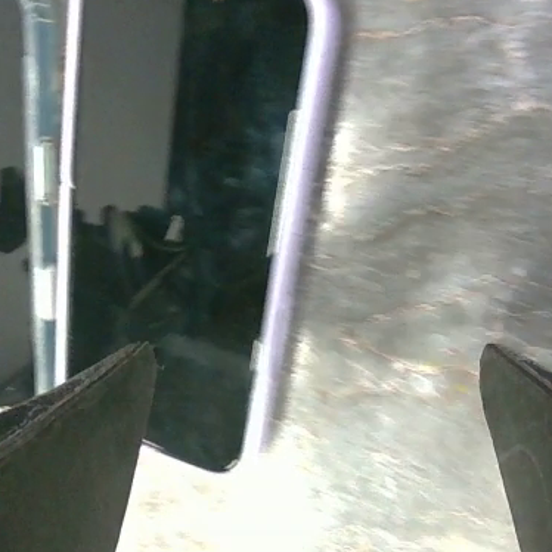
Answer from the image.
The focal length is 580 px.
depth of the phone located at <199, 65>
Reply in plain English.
It's 154 millimetres away.
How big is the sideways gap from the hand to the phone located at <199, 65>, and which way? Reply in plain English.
Probably 31 millimetres left.
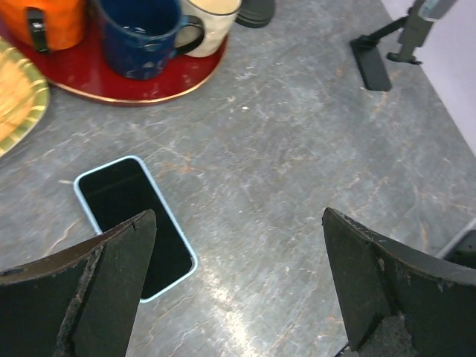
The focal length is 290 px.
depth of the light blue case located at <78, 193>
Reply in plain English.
It's 298 millimetres away.
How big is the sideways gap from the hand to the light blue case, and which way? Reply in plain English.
Probably 167 millimetres left.
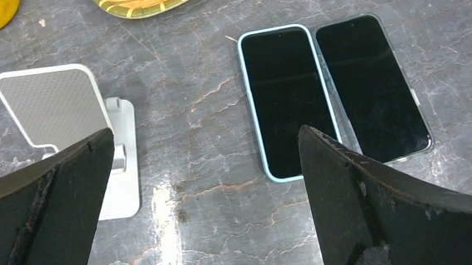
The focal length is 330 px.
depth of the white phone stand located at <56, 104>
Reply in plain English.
It's 223 millimetres away.
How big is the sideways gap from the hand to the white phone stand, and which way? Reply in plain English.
Probably 104 millimetres left.
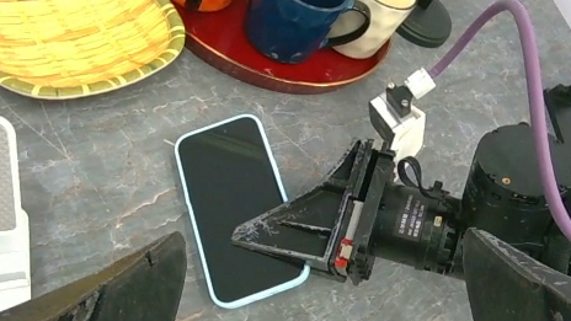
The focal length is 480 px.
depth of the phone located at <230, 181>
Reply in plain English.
It's 402 millimetres away.
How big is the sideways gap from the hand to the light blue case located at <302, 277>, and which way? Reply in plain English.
Probably 20 millimetres left.
